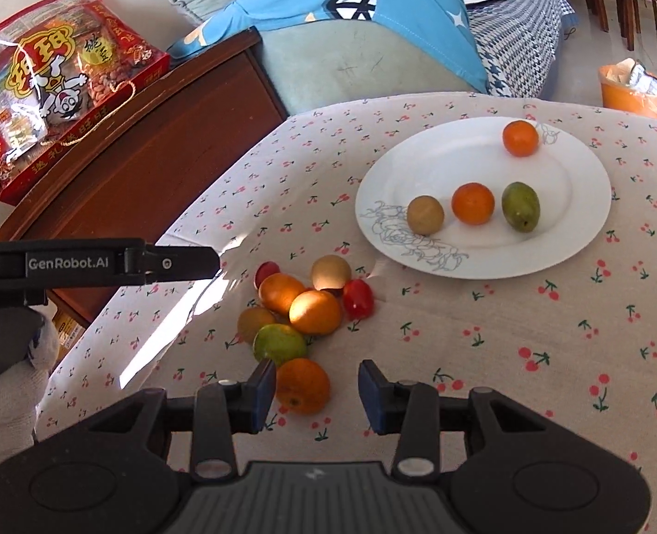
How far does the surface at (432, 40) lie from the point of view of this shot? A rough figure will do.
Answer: Maybe 323 millimetres.
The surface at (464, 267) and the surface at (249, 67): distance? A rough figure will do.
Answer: That's roughly 467 millimetres.
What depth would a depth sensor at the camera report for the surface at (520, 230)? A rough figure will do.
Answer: About 196 millimetres from the camera.
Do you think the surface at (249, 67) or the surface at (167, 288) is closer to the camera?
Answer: The surface at (167, 288), by the look of it.
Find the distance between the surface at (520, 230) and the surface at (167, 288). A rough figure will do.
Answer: About 320 millimetres.
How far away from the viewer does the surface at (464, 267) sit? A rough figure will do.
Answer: 192 millimetres from the camera.
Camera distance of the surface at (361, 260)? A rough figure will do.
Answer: About 251 millimetres from the camera.
